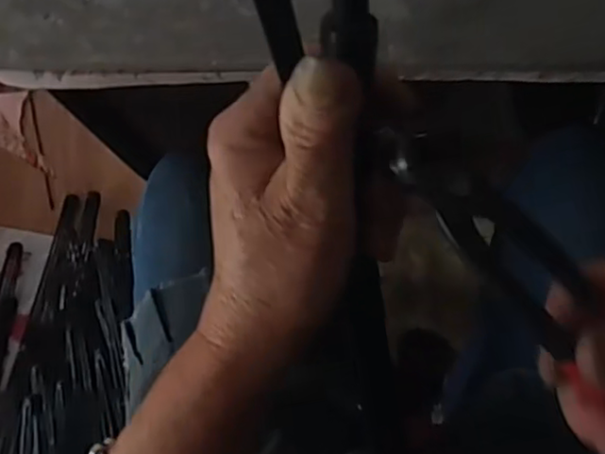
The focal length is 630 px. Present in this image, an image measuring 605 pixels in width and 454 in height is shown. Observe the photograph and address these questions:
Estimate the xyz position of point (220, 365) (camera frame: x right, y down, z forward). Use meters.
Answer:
(-0.027, 0.048, 0.234)

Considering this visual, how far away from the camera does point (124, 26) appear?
349 millimetres

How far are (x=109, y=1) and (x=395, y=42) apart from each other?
0.162 m

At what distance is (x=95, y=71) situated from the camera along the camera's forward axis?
1.171 ft

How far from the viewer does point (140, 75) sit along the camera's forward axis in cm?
35.3

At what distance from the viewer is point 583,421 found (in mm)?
228

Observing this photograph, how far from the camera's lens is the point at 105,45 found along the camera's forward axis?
349mm

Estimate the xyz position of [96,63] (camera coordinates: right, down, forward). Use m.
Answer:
(-0.111, -0.092, 0.353)

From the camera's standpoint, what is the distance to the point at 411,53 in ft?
1.101

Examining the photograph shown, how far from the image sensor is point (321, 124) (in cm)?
19.0

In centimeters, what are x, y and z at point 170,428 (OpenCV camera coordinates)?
(-4.4, 6.9, 23.7)

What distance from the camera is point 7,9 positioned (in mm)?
358

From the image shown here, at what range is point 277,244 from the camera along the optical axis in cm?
21.7
